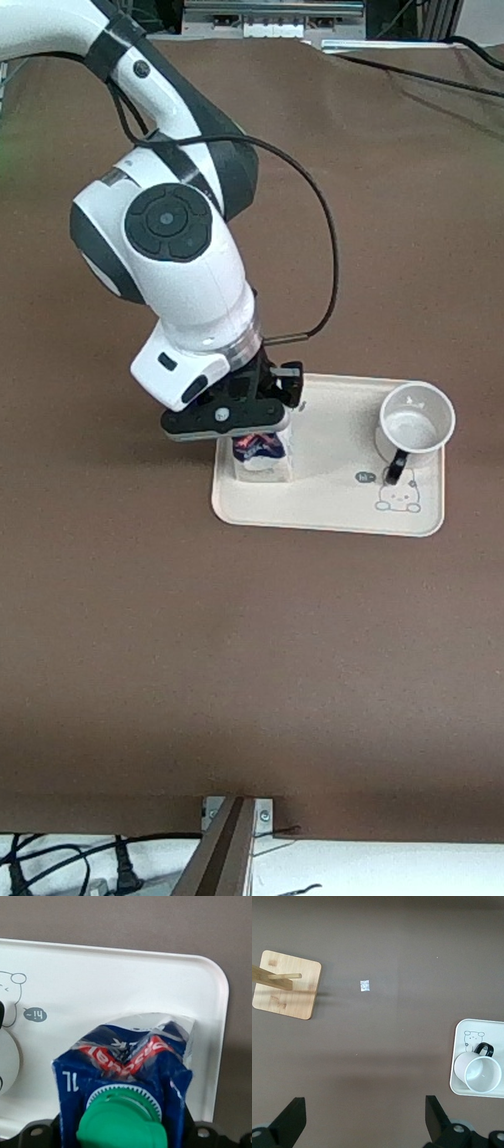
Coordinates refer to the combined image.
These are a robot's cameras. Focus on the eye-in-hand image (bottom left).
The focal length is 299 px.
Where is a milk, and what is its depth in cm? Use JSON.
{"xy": [123, 1083], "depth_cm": 10.6}
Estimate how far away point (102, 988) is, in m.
0.314
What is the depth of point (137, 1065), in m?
0.115
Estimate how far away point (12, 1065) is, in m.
0.318
